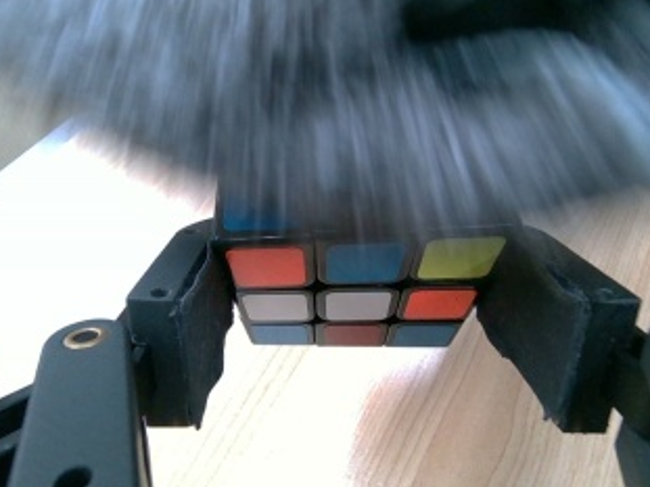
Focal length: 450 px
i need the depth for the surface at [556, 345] roughly 7.7 centimeters
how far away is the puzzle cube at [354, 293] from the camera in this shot roughly 9.6 centimeters
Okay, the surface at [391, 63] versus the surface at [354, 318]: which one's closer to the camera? the surface at [391, 63]
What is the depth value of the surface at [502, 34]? roughly 7.4 centimeters
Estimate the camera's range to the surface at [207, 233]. roughly 9.6 centimeters
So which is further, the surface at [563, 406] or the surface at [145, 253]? the surface at [145, 253]
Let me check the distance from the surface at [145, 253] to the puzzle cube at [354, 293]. roughly 23.0 centimeters
